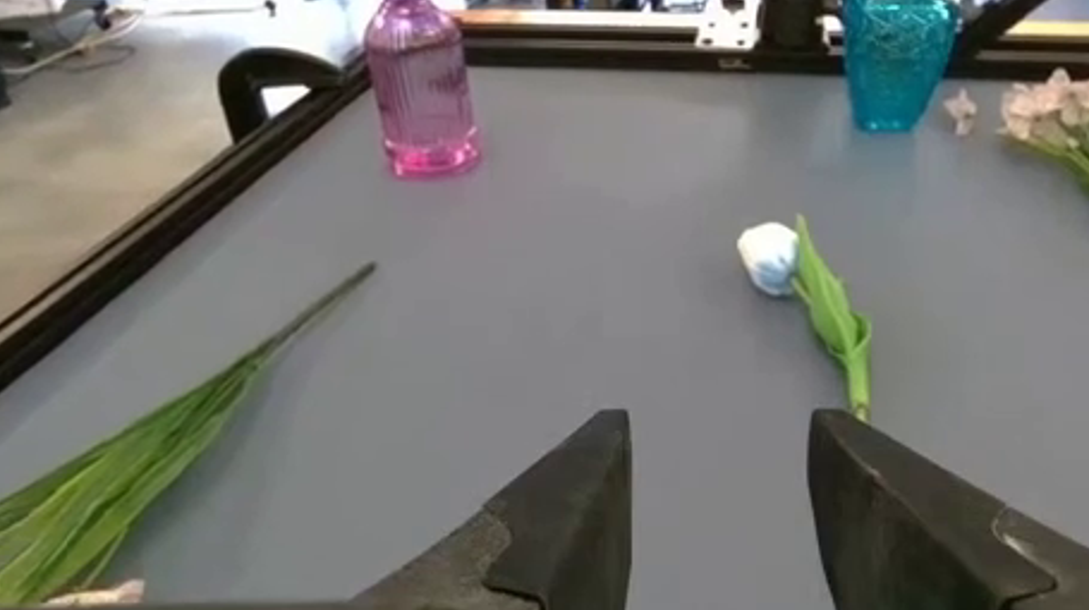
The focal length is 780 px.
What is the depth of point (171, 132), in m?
2.77
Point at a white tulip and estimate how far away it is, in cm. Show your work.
Pixel: (767, 245)
Edges: (768, 223), (768, 293)
Apparent size = 293 - 223 = 70 px
True size ≈ 3.7 cm
Depth = focal length * true size / apparent size = 780 * 3.7 / 70 = 41.2 cm
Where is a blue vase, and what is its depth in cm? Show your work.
Pixel: (898, 10)
Edges: (846, 33), (953, 33)
Apparent size = 953 - 846 = 107 px
True size ≈ 7.1 cm
Depth = focal length * true size / apparent size = 780 * 7.1 / 107 = 51.8 cm
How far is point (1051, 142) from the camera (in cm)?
51.7
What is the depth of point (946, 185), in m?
0.50
